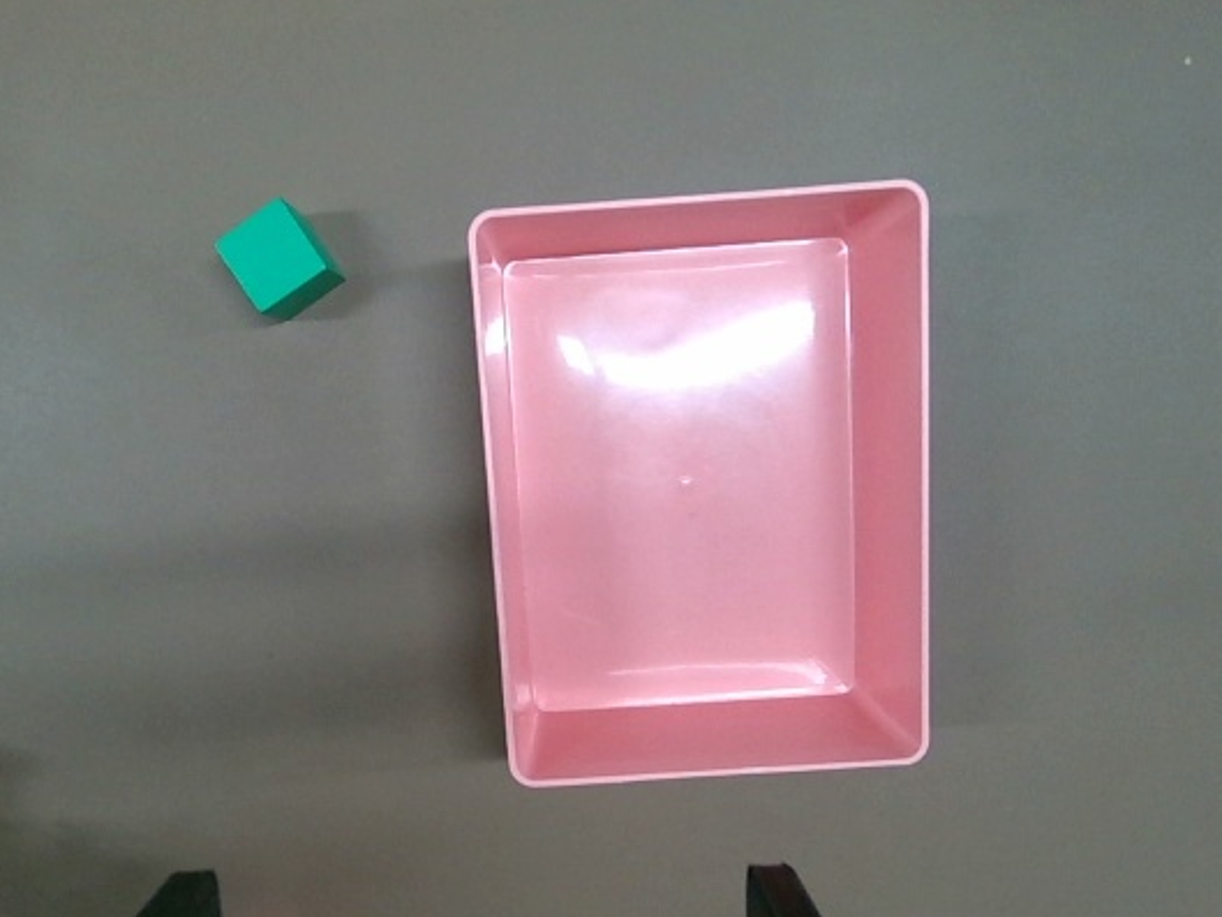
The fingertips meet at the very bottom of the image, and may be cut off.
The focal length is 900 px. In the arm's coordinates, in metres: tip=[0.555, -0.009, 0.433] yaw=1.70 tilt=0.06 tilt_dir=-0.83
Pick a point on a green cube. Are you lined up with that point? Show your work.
Green cube: pixel (285, 271)
Going straight down, the gripper lands at: (552, 545)
Offset right in the image ≈ -0.152 m
Offset up in the image ≈ 0.170 m
Image right, in the arm's axes = (cos(yaw), sin(yaw)) = (cos(1.70), sin(1.70)) = (-0.129, 0.992)
Image up, in the arm's axes = (-sin(yaw), cos(yaw)) = (-0.992, -0.129)
Move = offset right × image right + offset up × image up = -0.152 × (-0.129, 0.992) + 0.170 × (-0.992, -0.129) = (-0.149, -0.173) m
New position = tip + move = (0.555, -0.009) + (-0.149, -0.173) = (0.406, -0.182) m
Distance to move = √((-0.149)² + (-0.173)²) = 0.228 m
Lined up (within 0.02 m)? 0.228 ≥ 0.02, so no
